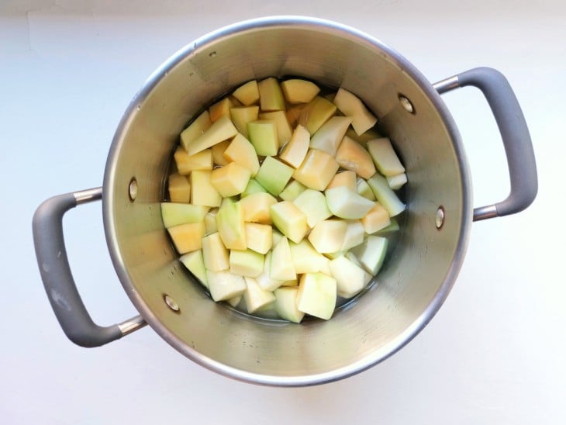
Operator: Check: the diced fruit pile located at <284, 198> nearer than 130 cm to camera?
Robot: Yes.
Operator: Tell me how far into the scene the pot rim located at <375, 354> sits, measured from the camera. (Unit: centimeters) Round it. Number only.
Robot: 53
Operator: Taking 100 cm as the threshold, is the yellow papaya cube located at <316, 170> beyond it from the camera?
Robot: No.
